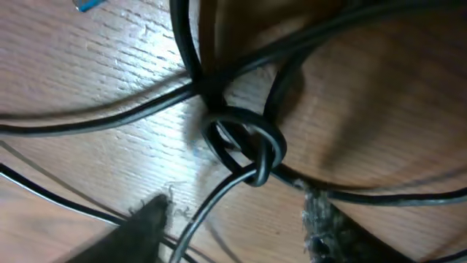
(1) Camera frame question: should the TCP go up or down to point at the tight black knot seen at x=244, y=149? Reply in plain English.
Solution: For the jaws to point directly at the tight black knot seen at x=244, y=149, the camera frame direction is up.
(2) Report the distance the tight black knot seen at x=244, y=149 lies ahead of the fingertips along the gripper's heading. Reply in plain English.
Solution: Depth-wise, along the approach, the tight black knot seen at x=244, y=149 lies in front of the fingers by 1.3 cm.
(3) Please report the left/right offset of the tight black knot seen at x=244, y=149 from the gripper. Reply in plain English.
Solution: The lateral shift required before the jaws line up with the tight black knot seen at x=244, y=149 is 0.6 cm to the right.
